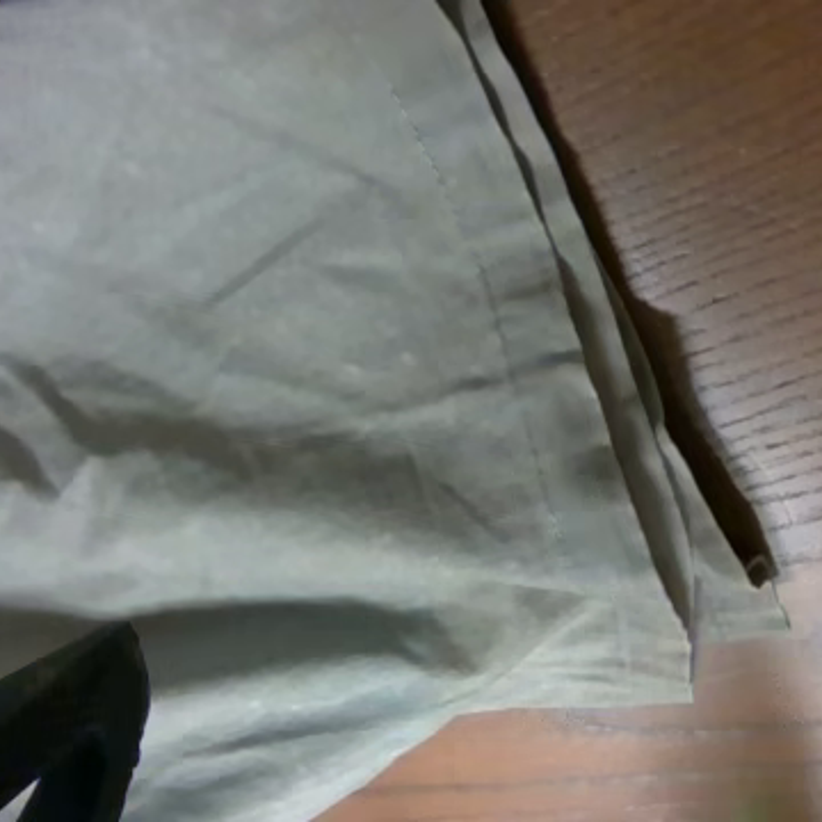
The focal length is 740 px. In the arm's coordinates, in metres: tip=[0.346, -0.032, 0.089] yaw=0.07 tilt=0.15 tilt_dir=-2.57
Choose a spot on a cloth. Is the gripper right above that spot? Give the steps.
Cloth: pixel (220, 396)
Spot straight below the gripper: (563, 351)
Error right in the image ≈ -0.096 m
Error up in the image ≈ -0.020 m
Image right, in the arm's axes = (cos(yaw), sin(yaw)) = (cos(0.07), sin(0.07)) = (0.998, 0.070)
Image up, in the arm's axes = (-sin(yaw), cos(yaw)) = (-0.070, 0.998)
Move = error right · image right + error up · image up = -0.096 · (0.998, 0.070) + (-0.020) · (-0.070, 0.998) = (-0.094, -0.027) m
Goal = tip + move = (0.346, -0.032) + (-0.094, -0.027) = (0.252, -0.059) m
Length of the move = √((-0.094)² + (-0.027)²) = 0.098 m
Lined up (within 0.02 m)? 0.098 ≥ 0.02, so no
